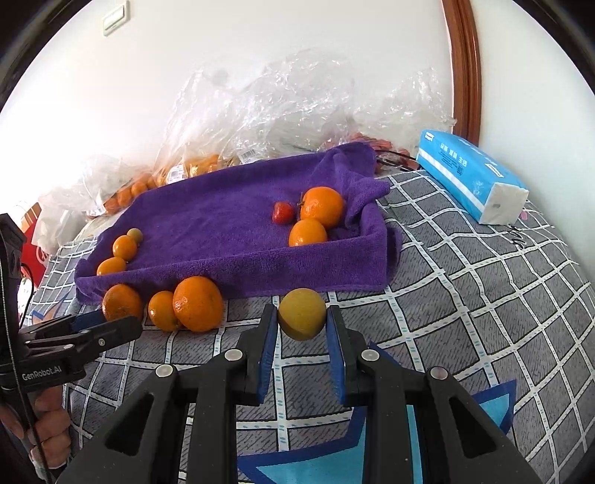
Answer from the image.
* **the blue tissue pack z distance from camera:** 0.16 m
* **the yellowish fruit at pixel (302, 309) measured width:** 0.02 m
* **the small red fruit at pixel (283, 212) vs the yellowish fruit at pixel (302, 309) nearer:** the yellowish fruit
